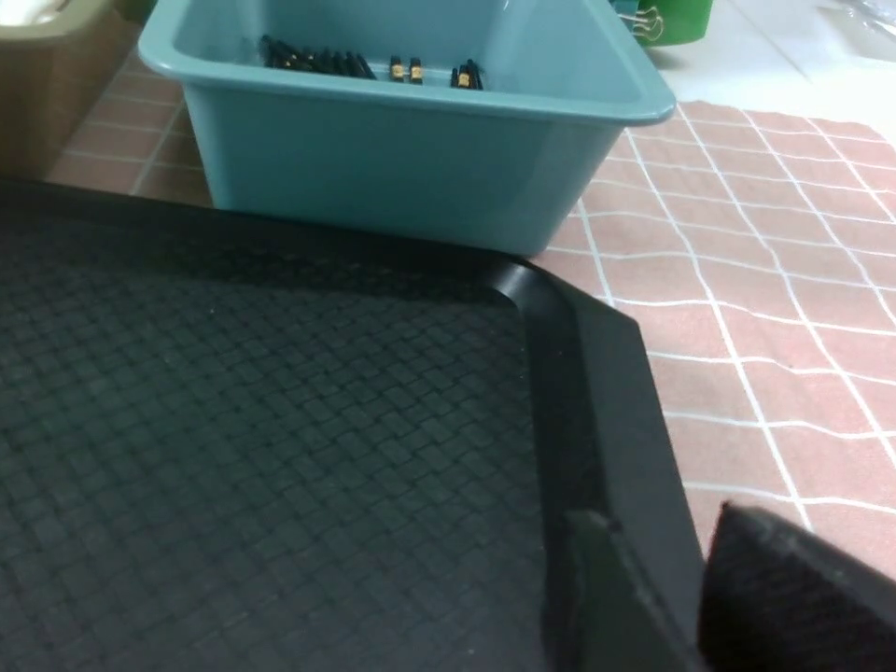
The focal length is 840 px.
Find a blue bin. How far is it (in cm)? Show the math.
Position in the image: (395, 158)
Edge pixels: (193, 128), (623, 128)
Span in the image = 623 − 193 = 430 px
Physical span ≈ 18.5 cm
Distance from the camera = focal length × physical span / span in the image = 840 × 18.5 / 430 = 36.1 cm
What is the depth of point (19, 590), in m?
0.243
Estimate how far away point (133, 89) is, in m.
0.520
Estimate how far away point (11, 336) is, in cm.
32.7
